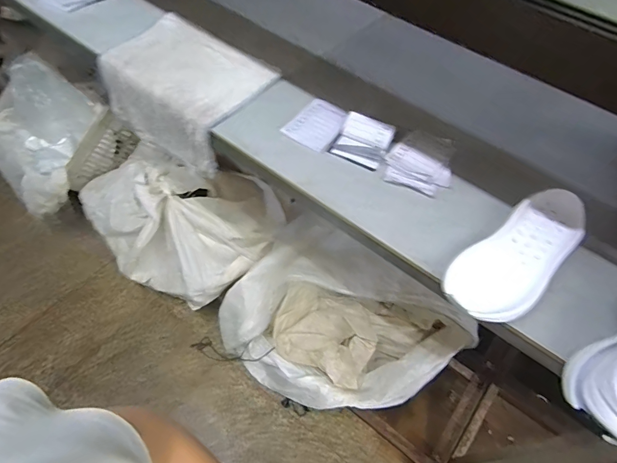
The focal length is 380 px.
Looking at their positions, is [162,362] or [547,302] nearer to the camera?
[547,302]

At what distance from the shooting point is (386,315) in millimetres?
1323

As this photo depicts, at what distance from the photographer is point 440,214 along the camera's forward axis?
61.0 centimetres

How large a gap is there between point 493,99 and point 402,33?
297 mm

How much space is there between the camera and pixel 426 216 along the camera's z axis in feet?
1.994

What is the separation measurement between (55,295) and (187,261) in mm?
645

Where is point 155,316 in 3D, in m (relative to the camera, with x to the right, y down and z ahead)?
(-0.586, 0.324, 1.463)

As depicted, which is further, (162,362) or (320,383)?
(162,362)

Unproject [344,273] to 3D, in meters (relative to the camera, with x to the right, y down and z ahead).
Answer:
(0.118, 0.140, 1.258)

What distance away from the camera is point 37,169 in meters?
1.322

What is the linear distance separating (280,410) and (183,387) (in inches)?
13.85

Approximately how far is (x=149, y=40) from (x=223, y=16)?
197 millimetres

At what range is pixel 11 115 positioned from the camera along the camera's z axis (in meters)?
1.459

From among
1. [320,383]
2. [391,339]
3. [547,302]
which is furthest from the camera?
[391,339]

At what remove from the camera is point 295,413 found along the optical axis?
1.298 m

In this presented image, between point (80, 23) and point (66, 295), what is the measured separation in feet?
3.435

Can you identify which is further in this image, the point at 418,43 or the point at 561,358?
the point at 418,43

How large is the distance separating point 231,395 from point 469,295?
3.484 feet

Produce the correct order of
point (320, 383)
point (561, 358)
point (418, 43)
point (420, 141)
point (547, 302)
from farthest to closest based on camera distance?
point (320, 383)
point (418, 43)
point (420, 141)
point (547, 302)
point (561, 358)

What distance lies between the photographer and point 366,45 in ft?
3.374

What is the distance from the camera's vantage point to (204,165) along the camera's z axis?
2.422 ft

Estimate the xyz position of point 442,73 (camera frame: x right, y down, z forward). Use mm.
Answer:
(360, -424, 1028)

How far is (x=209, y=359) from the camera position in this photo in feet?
4.568
